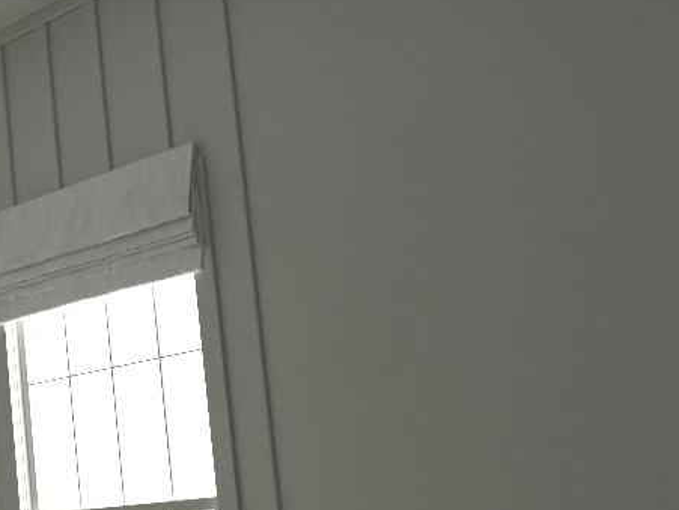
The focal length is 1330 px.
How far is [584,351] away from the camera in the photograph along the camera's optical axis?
2.98 meters

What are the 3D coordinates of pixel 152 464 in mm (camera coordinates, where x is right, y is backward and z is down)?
(-554, -3902, 622)

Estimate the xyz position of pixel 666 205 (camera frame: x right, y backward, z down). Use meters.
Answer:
(0.68, -2.88, -0.10)

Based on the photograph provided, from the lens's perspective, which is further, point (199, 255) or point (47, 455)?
point (47, 455)

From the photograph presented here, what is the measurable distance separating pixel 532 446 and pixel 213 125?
4.34 feet

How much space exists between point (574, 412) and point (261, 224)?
1.05 m

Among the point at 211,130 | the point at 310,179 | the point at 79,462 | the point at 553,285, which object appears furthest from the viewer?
the point at 79,462

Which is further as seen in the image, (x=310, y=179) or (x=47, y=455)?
(x=47, y=455)

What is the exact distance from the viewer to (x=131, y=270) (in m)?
3.89

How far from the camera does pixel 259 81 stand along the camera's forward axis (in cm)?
364

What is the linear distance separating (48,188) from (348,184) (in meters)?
1.23

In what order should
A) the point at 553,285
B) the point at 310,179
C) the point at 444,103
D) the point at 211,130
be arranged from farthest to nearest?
the point at 211,130
the point at 310,179
the point at 444,103
the point at 553,285

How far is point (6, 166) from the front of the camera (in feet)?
14.2

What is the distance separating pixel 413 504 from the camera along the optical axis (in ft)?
10.6

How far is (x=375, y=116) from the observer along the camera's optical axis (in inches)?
133

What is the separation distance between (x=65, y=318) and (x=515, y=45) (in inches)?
70.5

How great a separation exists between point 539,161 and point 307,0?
0.85 metres

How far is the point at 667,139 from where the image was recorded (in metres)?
2.89

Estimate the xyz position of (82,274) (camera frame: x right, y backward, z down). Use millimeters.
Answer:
(-786, -4017, 59)

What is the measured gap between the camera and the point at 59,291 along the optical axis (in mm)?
4097

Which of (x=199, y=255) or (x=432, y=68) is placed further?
(x=199, y=255)

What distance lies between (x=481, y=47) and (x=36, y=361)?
6.23 feet

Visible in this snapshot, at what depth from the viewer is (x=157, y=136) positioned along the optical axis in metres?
3.88
